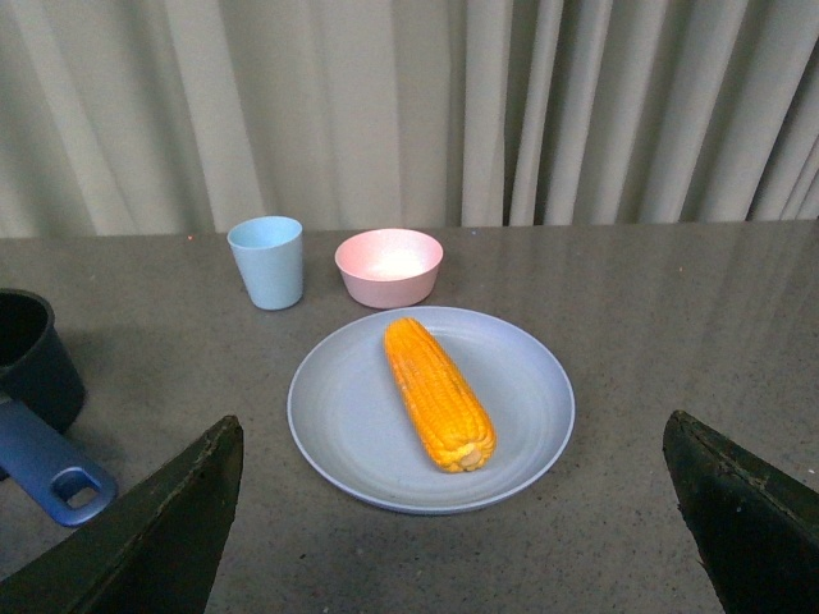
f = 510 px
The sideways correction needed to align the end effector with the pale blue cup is 5.5 inches to the left.
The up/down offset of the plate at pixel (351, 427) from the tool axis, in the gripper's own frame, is 8.2 inches down.
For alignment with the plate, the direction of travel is left.
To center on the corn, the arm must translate right.
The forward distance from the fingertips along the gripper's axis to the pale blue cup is 15.5 inches.
